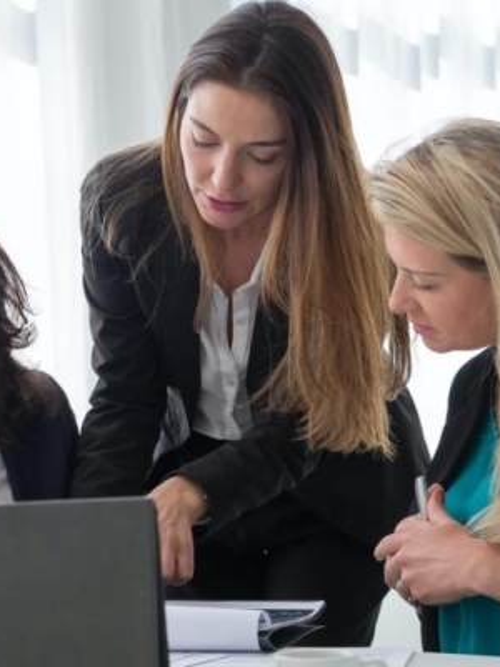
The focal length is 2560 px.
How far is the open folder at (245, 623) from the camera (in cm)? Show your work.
Endpoints: (166, 625), (322, 626)
Physical size ≈ 16.3 cm
Size in the image = √((322 - 166)² + (626 - 625)²) = 156 px
Distance = focal length × physical size / size in the image = 2560 × 16.3 / 156 = 267.5 cm
